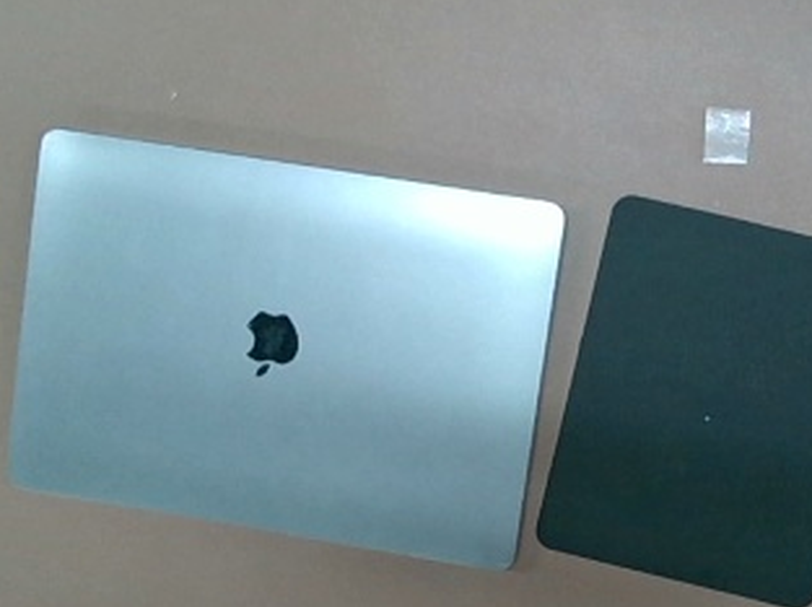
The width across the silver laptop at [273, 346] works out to 20.7cm.
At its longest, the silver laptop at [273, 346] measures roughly 29.9cm.
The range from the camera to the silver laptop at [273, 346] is 56.7cm.
